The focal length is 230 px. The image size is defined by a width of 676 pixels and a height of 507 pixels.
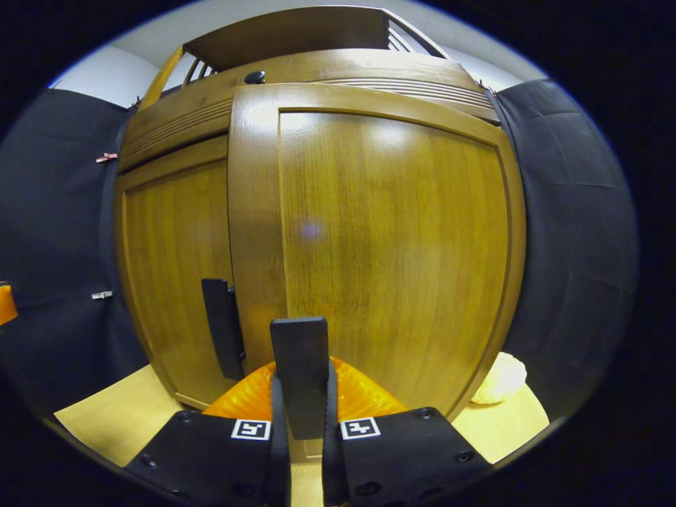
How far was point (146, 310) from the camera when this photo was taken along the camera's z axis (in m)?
0.246

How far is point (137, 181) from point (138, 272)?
0.512 ft

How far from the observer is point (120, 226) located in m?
0.221

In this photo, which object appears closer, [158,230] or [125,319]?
[158,230]

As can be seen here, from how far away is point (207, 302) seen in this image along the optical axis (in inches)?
7.83

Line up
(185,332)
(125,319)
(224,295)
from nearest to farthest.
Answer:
(224,295)
(185,332)
(125,319)

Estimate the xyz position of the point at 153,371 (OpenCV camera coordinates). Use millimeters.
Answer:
(-584, 445, 451)

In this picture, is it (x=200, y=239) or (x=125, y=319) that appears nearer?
(x=200, y=239)

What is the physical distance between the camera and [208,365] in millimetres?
255

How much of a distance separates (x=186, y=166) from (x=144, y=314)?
0.268m

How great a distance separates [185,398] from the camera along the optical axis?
288mm

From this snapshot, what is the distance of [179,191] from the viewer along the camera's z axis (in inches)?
8.51

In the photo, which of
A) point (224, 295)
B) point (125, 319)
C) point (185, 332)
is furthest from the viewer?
point (125, 319)

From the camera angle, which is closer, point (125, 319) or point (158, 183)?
point (158, 183)

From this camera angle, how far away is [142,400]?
30.5 cm

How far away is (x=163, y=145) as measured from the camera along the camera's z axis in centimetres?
20.5

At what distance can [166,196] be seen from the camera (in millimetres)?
218

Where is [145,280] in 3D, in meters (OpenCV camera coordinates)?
(-0.276, 0.044, 0.237)

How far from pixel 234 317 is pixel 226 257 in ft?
0.247

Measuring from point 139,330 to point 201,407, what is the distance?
223 millimetres

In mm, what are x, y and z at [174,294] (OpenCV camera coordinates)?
(-213, 62, 237)

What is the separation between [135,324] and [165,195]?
0.842ft

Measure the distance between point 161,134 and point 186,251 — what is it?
0.675 ft
